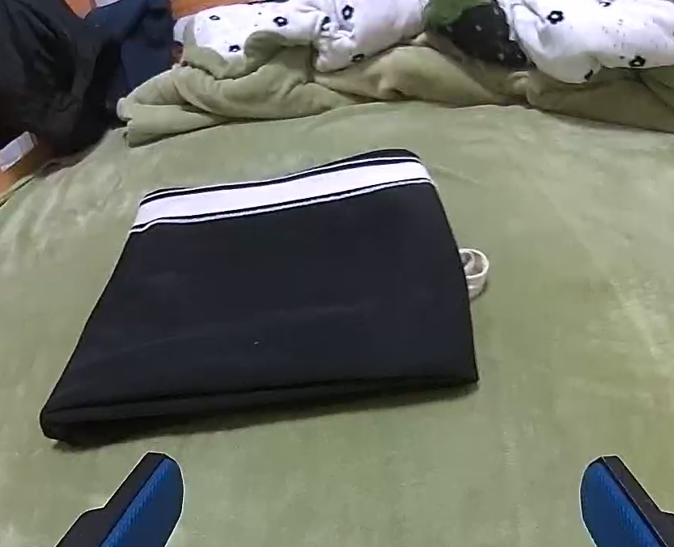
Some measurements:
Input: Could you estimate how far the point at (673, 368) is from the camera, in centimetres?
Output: 29.9 centimetres or so.
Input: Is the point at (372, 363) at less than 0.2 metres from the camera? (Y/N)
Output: N.
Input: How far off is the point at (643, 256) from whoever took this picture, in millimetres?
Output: It's roughly 408 millimetres from the lens.
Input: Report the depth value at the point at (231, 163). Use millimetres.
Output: I'd say 731 millimetres.
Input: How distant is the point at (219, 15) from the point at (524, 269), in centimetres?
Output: 91.3 centimetres
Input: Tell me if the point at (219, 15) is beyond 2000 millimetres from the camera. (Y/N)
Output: N.
